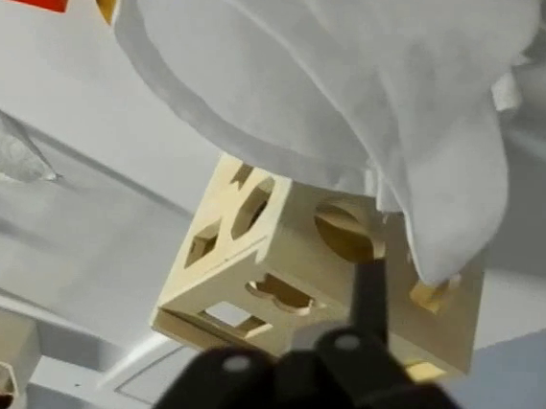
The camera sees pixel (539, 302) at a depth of 55.8 cm.
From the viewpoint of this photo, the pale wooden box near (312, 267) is 34.7 cm away.
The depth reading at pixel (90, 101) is 51.3 cm.
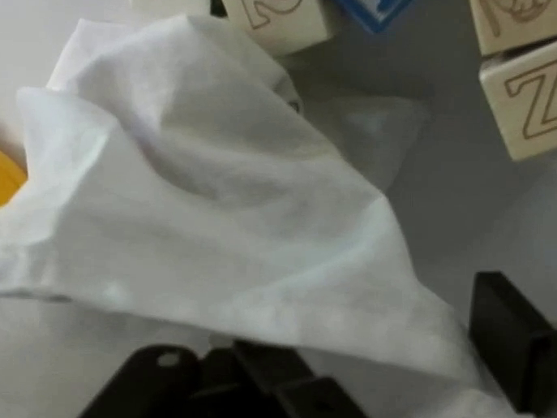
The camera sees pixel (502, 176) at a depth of 21.3 cm.
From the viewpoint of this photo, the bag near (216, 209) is 15.6 cm away.
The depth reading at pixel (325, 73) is 21.7 cm.
